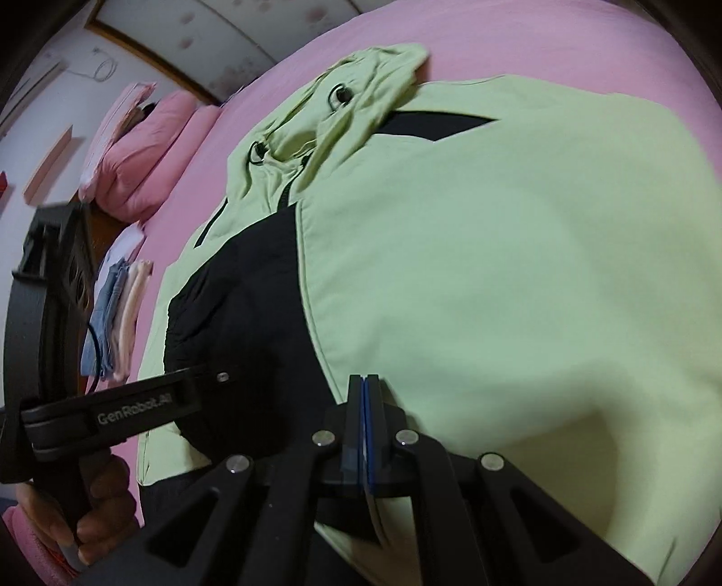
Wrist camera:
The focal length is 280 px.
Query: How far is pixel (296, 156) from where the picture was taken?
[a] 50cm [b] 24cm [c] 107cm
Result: b
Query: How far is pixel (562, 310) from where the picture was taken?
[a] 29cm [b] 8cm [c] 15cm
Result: b
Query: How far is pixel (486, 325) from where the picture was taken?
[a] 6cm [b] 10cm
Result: b
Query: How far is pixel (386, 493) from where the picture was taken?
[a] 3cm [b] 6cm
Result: b
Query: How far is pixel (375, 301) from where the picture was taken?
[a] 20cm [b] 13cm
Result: b
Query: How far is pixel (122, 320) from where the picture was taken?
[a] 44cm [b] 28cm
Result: a
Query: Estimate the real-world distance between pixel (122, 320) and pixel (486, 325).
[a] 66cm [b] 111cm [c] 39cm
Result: a
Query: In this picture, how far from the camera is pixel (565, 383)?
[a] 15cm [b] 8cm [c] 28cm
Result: b
